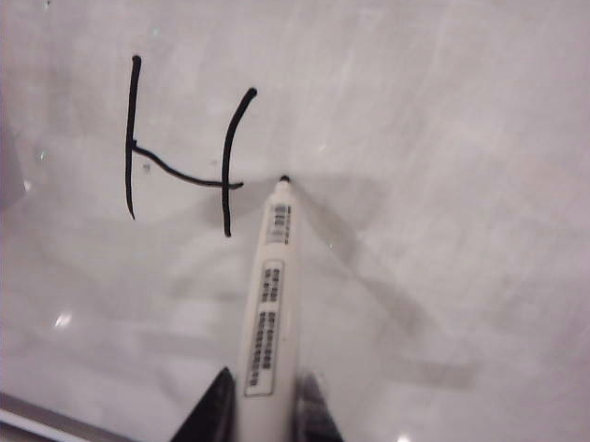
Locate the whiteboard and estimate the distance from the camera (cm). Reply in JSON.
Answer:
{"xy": [447, 137], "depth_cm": 16.3}

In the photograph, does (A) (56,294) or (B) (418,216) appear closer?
(B) (418,216)

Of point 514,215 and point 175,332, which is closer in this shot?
point 514,215

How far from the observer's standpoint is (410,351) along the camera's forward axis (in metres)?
0.220

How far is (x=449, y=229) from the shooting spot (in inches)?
7.16

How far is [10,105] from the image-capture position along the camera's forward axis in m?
0.191

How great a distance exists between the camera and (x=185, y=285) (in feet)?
0.741

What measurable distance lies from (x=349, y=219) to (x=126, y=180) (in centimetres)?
10.5

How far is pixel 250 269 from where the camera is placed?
0.698 feet

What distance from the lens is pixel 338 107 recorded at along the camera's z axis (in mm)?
165

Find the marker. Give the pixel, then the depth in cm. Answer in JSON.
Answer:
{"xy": [267, 297], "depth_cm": 11.8}

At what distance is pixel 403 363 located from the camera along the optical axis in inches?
8.86

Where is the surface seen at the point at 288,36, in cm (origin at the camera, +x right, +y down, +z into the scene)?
(-0.2, -6.7, 15.6)

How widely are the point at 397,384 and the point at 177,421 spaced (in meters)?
0.153

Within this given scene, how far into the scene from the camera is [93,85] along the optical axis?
0.180m

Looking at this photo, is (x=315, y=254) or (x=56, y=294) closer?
(x=315, y=254)

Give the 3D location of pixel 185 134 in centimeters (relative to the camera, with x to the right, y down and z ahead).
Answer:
(-4.7, -3.7, 18.3)

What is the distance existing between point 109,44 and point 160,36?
0.87 inches

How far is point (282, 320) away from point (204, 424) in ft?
0.121
